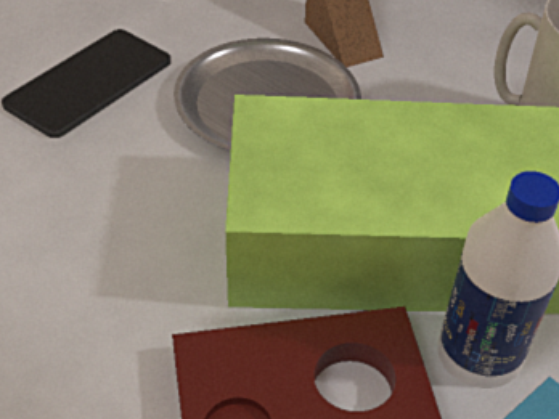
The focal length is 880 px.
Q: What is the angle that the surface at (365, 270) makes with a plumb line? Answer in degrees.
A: 0°
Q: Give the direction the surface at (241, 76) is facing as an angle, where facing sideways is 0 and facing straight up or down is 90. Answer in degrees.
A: 90°
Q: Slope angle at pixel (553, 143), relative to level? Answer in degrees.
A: 0°
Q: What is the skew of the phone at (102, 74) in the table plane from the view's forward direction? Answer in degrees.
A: 37°
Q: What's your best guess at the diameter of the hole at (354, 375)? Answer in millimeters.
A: 55 millimetres
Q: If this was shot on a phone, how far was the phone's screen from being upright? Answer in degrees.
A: 45°
